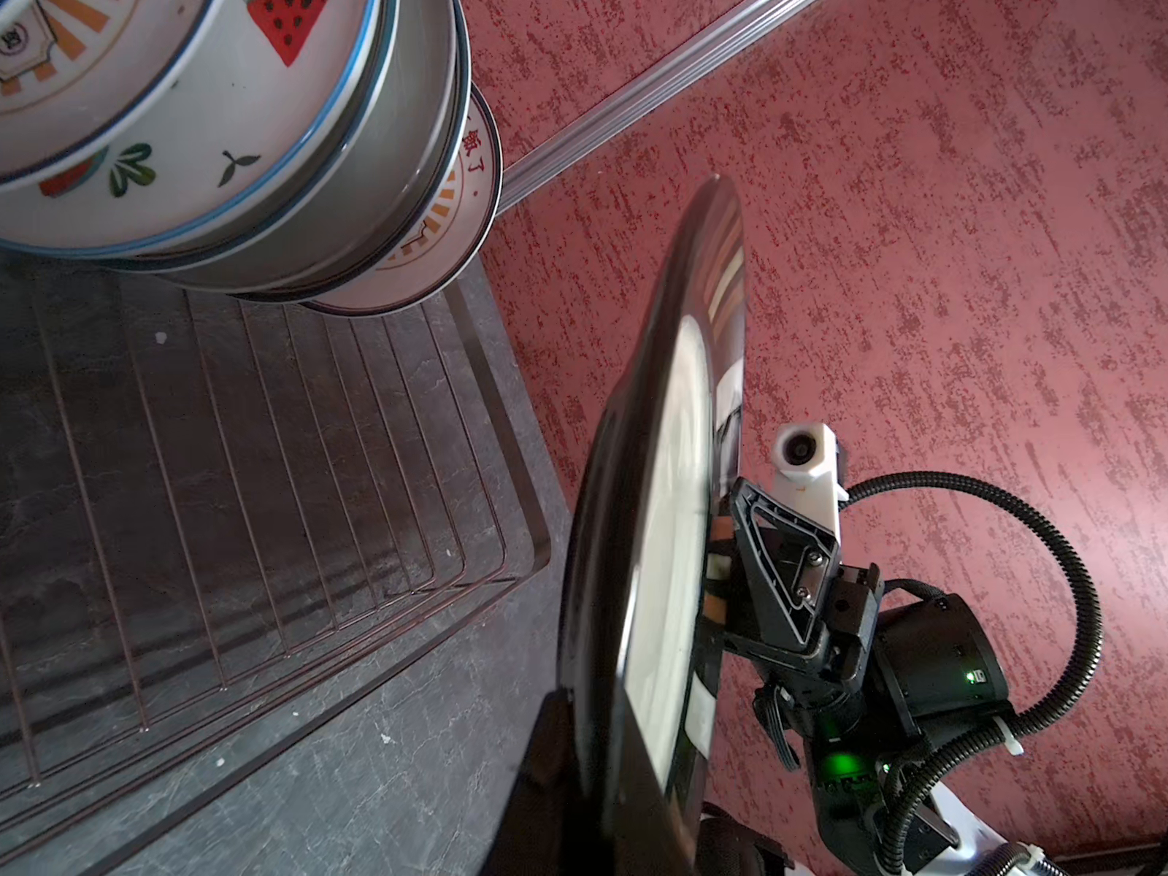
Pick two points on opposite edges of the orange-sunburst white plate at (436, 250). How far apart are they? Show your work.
Actual size ~ 13.9 cm
Edge pixels: (360, 315), (499, 140)
Size in pixels = sqrt((499 - 360)**2 + (315 - 140)**2) = 223 px
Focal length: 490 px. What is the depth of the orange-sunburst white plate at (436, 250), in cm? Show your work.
Depth = focal length * actual size / size in pixels = 490 * 13.9 / 223 = 30.5 cm
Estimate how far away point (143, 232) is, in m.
0.177
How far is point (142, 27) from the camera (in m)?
0.160
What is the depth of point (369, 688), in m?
0.299
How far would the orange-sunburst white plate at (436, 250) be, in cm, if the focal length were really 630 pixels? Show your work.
Depth = focal length * actual size / size in pixels = 630 * 13.9 / 223 = 39.3 cm
